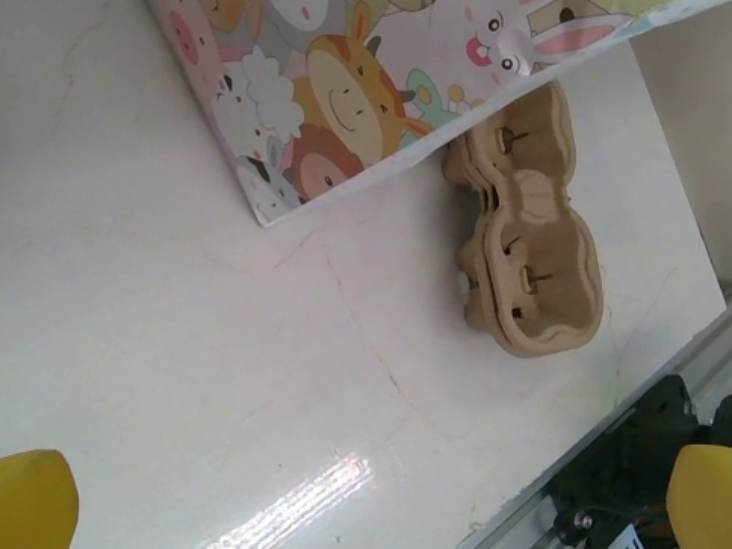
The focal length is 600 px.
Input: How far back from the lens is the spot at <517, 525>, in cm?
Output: 43.0
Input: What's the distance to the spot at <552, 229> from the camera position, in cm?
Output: 43.0
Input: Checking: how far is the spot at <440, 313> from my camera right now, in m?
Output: 0.420
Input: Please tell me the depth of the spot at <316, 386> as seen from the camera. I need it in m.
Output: 0.359
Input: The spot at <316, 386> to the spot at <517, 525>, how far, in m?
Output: 0.192
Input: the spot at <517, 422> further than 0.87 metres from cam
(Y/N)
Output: N
